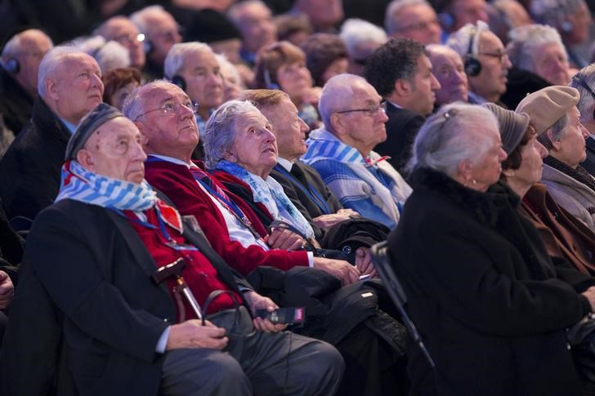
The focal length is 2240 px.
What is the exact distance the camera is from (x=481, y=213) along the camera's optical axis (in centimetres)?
793

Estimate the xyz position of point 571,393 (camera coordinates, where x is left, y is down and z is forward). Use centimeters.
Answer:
(-97, 69, 791)

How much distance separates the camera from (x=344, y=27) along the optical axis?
1917cm

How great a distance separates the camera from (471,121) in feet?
26.9

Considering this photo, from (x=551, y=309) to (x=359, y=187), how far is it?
4129 millimetres

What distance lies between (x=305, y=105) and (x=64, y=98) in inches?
143

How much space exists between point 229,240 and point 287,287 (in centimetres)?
34

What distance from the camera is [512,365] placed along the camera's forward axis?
786cm

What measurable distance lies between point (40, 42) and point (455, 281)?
764cm

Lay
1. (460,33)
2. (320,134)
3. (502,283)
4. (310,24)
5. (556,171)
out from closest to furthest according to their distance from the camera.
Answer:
(502,283), (556,171), (320,134), (460,33), (310,24)

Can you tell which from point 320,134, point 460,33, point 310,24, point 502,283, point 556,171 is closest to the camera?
point 502,283

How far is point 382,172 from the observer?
12.2 m

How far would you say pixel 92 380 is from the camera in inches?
316

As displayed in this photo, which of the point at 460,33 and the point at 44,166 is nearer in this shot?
the point at 44,166

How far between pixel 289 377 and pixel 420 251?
1.05 meters

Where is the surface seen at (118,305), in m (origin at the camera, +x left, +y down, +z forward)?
(0.63, 0.38, 7.91)

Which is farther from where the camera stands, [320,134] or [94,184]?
[320,134]

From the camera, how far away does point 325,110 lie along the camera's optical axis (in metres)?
12.4

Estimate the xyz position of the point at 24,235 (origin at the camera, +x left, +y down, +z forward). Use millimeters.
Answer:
(1241, 171, 10172)

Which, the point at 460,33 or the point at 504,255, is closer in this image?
the point at 504,255

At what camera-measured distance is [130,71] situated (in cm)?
1334

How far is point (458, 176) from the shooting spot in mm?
8164

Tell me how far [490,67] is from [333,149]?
3796 mm
